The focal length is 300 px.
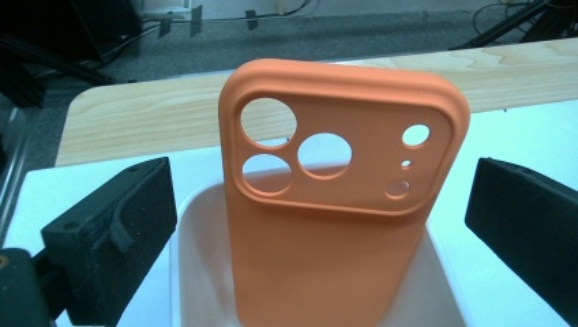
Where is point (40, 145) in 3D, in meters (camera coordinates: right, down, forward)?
(-0.865, -0.065, 1.019)

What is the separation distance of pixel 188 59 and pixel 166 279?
1.277 meters

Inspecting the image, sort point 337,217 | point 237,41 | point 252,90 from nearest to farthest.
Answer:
point 252,90 → point 337,217 → point 237,41

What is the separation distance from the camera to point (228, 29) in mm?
1407

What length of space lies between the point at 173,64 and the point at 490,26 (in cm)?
152.4

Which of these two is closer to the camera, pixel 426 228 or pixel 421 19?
pixel 426 228

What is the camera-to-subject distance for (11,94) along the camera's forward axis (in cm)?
103.4

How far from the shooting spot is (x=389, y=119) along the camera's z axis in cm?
8.5

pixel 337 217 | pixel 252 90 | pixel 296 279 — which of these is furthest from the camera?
pixel 296 279

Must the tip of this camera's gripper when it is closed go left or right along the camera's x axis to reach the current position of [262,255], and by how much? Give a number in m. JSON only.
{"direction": "left", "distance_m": 0.021}

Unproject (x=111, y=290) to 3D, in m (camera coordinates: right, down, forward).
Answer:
(-0.038, 0.027, 0.062)

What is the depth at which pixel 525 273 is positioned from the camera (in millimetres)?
76

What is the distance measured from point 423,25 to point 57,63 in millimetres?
1567

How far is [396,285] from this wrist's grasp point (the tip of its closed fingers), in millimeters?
62

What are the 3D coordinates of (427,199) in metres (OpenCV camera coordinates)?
(0.047, 0.012, 0.100)

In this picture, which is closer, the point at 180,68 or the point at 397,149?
the point at 397,149

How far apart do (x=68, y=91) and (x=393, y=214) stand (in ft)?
4.602

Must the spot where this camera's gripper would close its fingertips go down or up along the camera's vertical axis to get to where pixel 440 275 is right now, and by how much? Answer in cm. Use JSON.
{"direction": "down", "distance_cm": 3.4}

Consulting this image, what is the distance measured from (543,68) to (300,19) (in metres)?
1.296

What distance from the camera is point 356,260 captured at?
0.402ft

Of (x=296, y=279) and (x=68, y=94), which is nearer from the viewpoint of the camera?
(x=296, y=279)

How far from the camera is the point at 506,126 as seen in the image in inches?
10.28

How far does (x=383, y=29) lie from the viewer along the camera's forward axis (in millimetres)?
1426

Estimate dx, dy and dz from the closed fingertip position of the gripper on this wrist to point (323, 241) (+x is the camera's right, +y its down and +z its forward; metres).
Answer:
(0.004, 0.024, 0.004)

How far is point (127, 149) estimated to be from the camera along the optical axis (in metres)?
0.260

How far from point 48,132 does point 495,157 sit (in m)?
1.310

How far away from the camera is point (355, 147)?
0.092m
